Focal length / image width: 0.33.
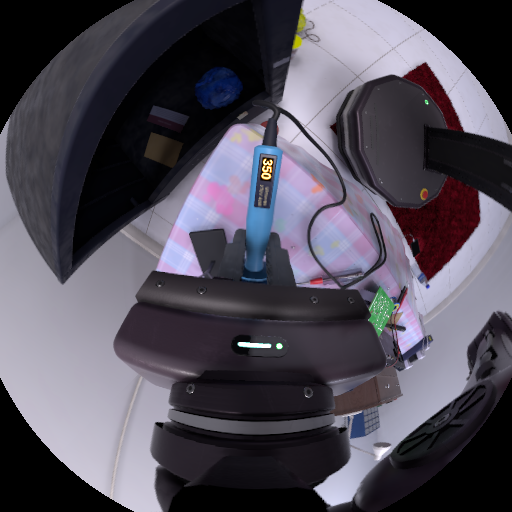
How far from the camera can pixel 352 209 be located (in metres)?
0.247

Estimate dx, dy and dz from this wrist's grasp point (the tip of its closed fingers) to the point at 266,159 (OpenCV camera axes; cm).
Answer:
(0.7, -4.9, -6.2)

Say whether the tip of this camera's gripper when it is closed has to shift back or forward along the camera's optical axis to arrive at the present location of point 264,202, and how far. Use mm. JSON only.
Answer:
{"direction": "back", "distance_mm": 44}

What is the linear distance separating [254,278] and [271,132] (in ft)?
0.396

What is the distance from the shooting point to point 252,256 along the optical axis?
14.9 centimetres

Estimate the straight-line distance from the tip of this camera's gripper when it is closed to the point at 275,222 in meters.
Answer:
0.086

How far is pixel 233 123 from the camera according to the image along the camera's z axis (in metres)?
0.453

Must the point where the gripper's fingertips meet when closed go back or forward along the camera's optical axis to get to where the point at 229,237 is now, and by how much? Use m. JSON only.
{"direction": "forward", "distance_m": 0.096}

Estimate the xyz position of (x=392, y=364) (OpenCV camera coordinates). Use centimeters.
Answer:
(35.5, 28.2, 27.7)

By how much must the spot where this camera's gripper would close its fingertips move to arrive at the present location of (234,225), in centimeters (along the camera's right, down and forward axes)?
(-3.2, -2.9, 8.4)

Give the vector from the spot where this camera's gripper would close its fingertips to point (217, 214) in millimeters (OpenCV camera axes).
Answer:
(-56, -44, 75)

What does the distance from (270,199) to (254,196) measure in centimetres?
1.2

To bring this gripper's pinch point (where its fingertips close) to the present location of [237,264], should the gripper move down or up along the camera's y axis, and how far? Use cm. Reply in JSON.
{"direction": "down", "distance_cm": 2.1}

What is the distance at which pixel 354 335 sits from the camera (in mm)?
56

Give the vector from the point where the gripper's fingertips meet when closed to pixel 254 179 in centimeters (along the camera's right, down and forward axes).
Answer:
(-0.2, -3.9, -4.9)

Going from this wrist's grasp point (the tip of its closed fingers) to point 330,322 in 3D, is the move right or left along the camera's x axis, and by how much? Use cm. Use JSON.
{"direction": "right", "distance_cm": 3.0}

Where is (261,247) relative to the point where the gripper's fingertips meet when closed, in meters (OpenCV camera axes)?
(0.004, 0.009, -0.020)

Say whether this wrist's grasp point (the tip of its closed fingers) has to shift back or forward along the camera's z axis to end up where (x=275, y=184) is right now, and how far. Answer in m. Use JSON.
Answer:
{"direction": "back", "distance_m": 0.048}

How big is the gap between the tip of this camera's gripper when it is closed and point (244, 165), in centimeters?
10.5
